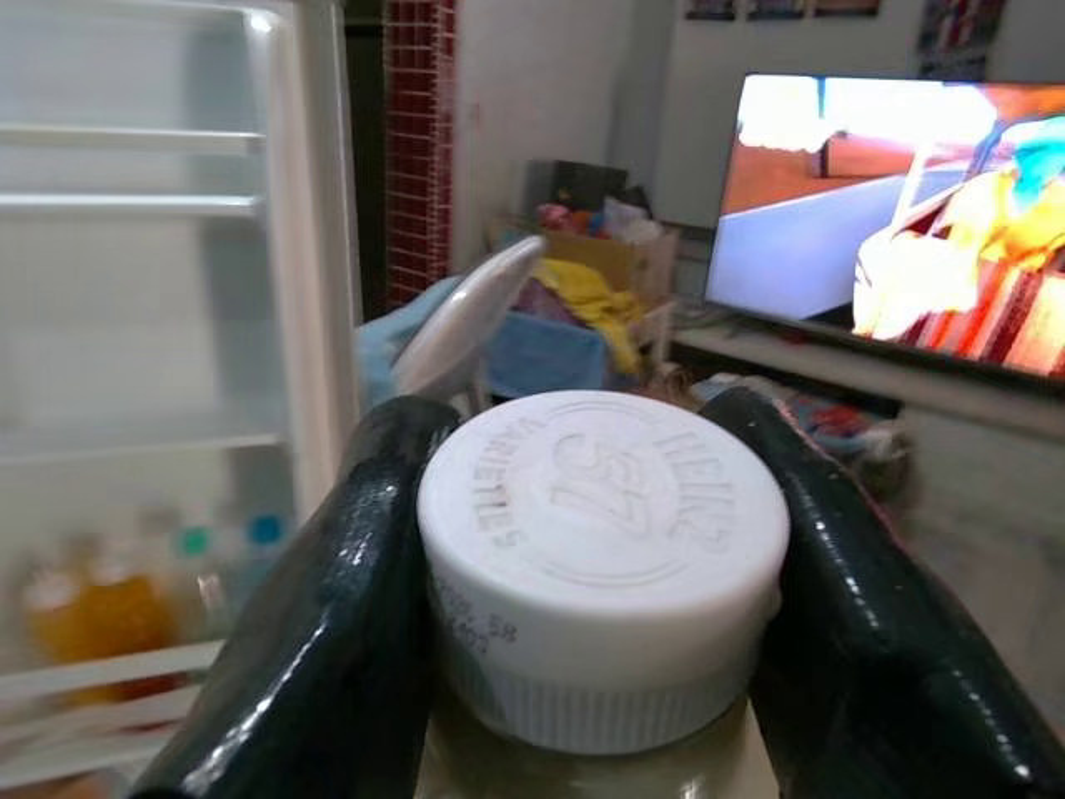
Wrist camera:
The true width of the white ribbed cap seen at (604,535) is 1.3 inches.
